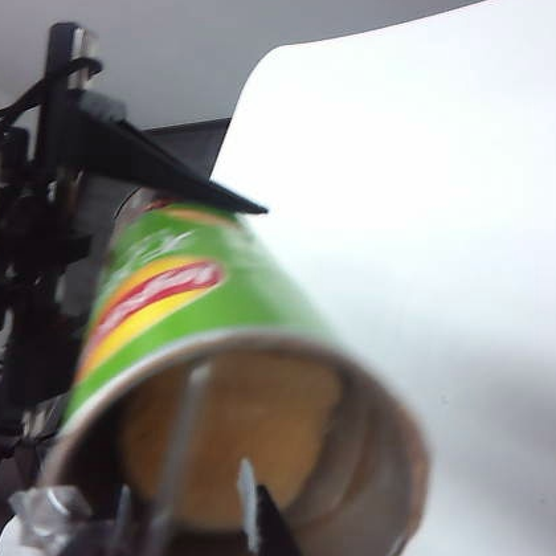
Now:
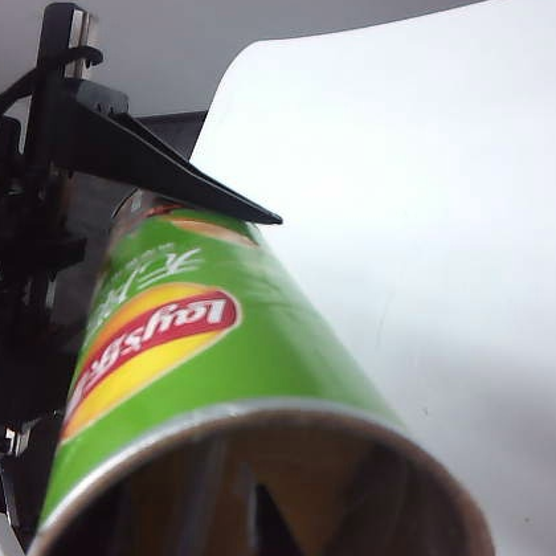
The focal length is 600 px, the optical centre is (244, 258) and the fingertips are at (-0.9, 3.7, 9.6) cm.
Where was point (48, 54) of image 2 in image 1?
[52, 70]
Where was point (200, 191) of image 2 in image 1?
[192, 186]
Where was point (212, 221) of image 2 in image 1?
[204, 212]
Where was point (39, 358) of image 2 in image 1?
[50, 345]
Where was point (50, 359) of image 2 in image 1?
[61, 346]
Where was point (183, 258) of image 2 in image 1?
[177, 239]
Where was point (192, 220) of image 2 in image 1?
[186, 211]
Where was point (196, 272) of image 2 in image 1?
[188, 248]
